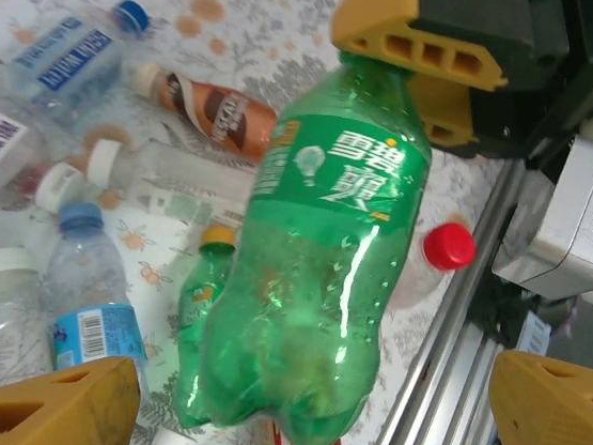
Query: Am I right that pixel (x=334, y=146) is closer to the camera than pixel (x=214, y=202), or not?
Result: yep
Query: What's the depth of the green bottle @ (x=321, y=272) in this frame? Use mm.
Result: 125mm
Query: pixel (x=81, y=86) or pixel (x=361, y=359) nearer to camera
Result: pixel (x=361, y=359)
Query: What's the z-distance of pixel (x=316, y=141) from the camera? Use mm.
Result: 134mm
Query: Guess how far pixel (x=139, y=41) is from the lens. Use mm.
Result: 443mm
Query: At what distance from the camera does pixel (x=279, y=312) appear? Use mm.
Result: 123mm
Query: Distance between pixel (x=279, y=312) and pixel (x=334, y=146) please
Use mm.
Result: 54mm
